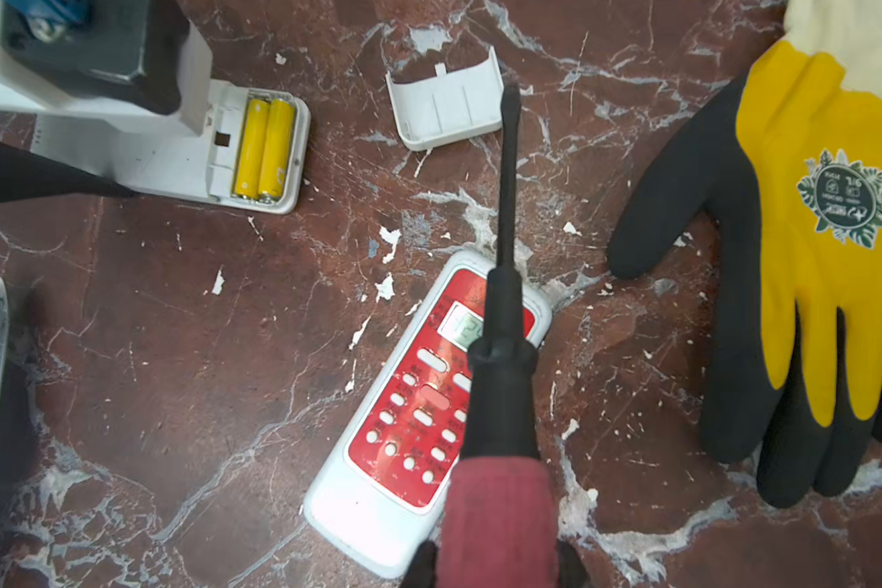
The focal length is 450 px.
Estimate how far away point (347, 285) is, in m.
0.222
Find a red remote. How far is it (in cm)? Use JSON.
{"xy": [413, 428], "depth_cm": 19.7}
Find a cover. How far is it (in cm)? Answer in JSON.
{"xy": [448, 106], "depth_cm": 23.0}
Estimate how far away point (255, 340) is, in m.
0.220
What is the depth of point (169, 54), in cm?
13.4
